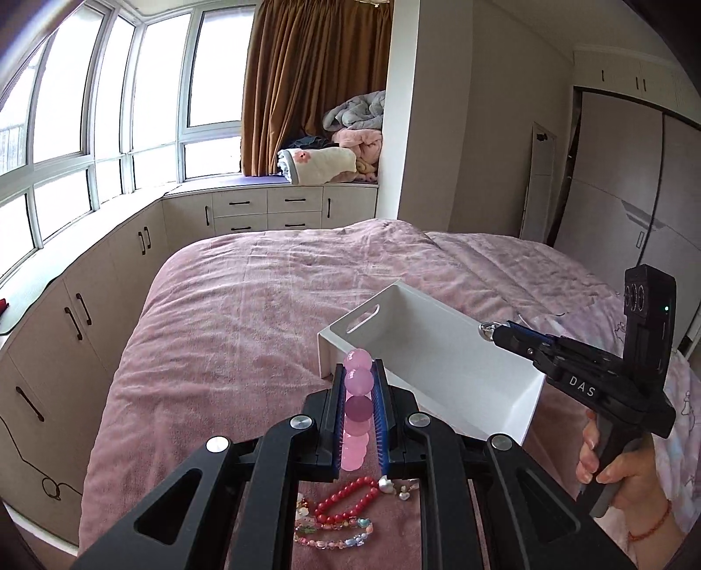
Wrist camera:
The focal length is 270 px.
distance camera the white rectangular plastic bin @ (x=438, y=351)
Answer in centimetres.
44.6 cm.

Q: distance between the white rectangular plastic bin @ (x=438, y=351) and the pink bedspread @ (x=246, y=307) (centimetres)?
37.8 cm.

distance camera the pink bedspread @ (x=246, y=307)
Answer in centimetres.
51.3 cm.

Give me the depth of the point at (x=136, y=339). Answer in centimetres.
40.9 cm.

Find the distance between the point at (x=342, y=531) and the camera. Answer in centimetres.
22.0 cm.

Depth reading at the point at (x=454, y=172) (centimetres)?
142.6 cm.

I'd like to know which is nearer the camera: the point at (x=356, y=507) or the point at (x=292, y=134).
The point at (x=356, y=507).

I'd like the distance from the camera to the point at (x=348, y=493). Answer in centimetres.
26.2 cm.

